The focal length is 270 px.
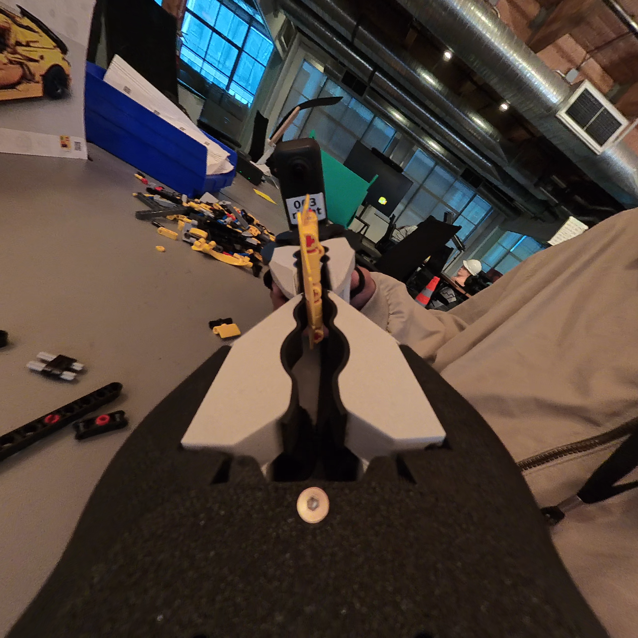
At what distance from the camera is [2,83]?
286 millimetres

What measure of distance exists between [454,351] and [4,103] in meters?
0.601

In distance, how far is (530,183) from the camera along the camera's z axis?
14.569 feet

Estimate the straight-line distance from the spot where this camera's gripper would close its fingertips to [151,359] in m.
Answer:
0.146

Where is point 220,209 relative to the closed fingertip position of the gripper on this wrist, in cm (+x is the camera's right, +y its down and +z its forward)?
(-16.7, -17.2, 30.2)

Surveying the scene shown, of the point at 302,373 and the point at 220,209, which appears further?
the point at 220,209

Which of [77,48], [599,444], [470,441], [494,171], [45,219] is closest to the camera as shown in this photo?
[470,441]

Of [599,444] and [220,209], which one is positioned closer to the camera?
[599,444]

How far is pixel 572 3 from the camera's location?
2.472m

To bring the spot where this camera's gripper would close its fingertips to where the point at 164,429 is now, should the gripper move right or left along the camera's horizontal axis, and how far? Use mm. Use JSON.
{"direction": "left", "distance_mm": 39}

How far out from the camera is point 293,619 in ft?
0.124

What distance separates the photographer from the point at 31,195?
0.278 m

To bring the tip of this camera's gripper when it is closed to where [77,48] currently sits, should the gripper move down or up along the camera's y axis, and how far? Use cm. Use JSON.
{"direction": "up", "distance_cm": 33.3}

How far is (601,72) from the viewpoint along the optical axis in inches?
117.98

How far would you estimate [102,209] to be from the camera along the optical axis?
1.084 ft

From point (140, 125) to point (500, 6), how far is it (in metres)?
4.478

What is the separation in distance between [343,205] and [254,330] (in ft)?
4.824

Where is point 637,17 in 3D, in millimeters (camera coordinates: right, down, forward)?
(2827, -2674, 2373)

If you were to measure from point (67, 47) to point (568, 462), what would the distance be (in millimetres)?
687

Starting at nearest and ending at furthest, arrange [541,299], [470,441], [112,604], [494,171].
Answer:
[112,604]
[470,441]
[541,299]
[494,171]

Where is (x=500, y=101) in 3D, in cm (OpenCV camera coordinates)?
(256.1, -306.7, 376.9)

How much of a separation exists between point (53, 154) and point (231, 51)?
6.730 m

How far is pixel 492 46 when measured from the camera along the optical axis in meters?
2.657

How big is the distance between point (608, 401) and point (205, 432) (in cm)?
29.5

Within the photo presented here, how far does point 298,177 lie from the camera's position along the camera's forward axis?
262 millimetres

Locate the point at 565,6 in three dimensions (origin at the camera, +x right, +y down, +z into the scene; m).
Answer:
(2.369, -3.009, 2.577)

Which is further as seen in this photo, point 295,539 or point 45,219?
point 45,219
